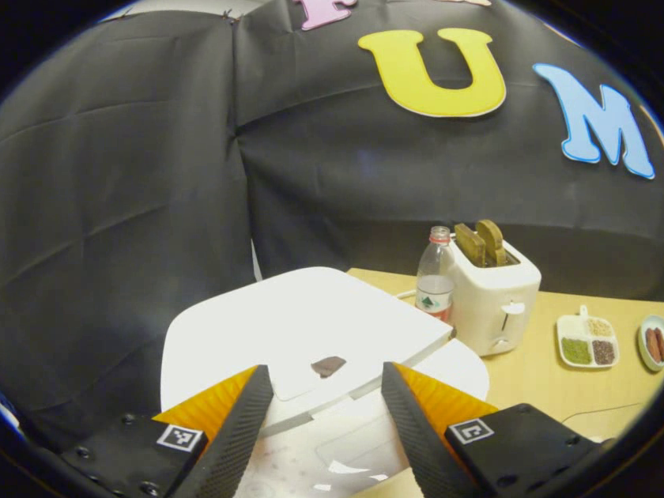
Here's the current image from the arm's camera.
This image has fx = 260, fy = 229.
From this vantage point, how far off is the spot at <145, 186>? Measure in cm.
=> 57.3 cm
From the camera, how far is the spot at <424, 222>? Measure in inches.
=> 24.7 in
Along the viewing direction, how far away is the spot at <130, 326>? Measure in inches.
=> 21.3 in
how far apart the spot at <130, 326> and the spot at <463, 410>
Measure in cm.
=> 82.6 cm
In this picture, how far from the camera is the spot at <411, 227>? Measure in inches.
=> 25.6 in
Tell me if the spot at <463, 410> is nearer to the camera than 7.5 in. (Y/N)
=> Y
